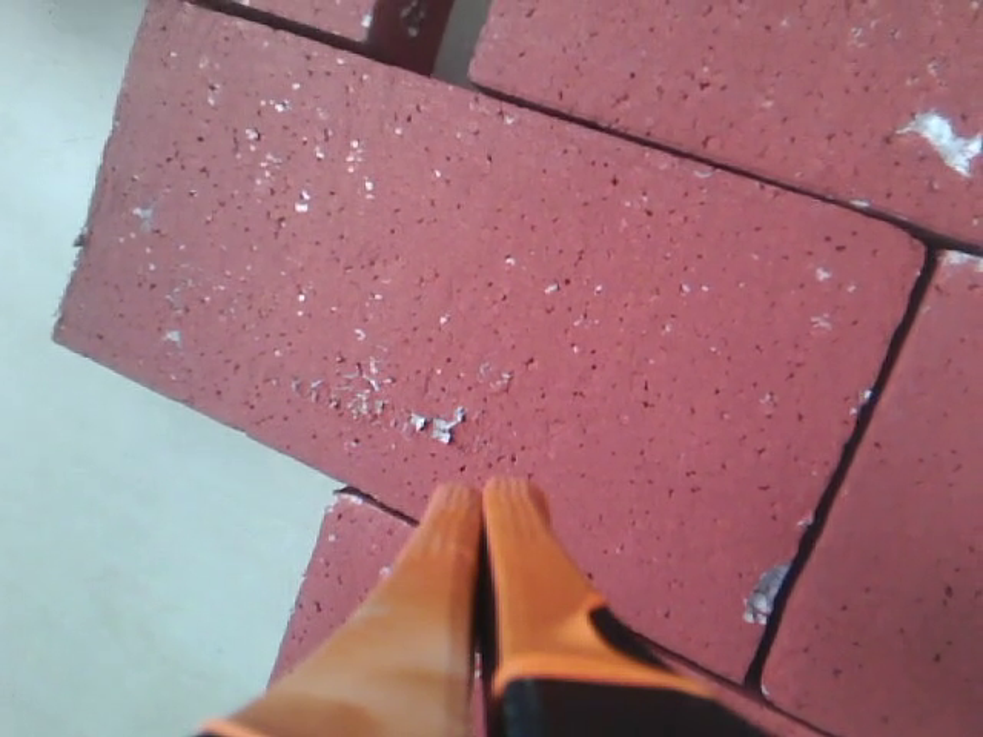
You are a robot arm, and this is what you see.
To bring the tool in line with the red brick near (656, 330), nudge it right.
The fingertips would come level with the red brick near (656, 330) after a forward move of 8 cm.
